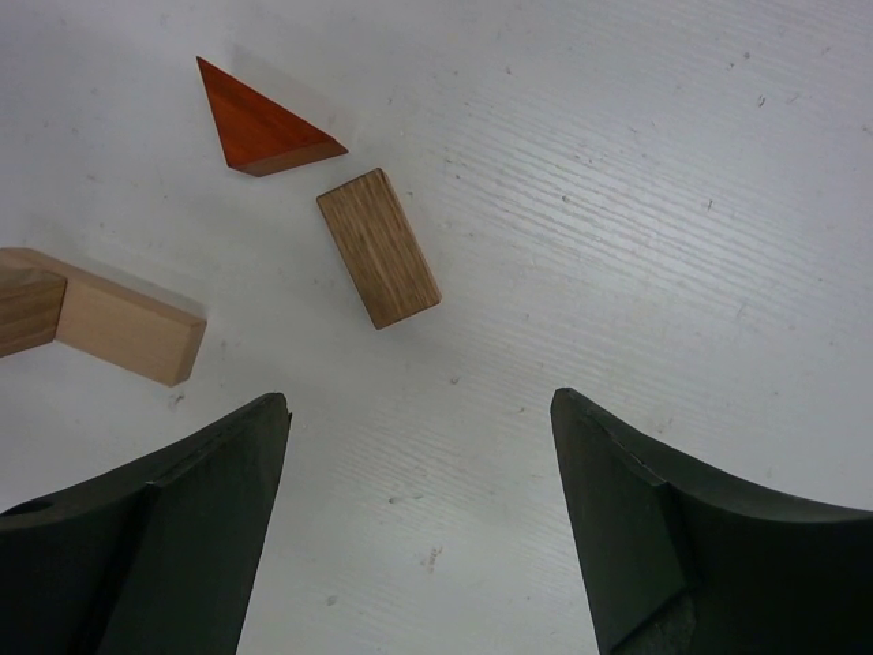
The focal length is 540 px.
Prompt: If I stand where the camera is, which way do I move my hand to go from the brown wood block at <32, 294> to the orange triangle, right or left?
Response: Right.

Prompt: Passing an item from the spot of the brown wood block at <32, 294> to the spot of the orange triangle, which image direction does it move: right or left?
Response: Right.

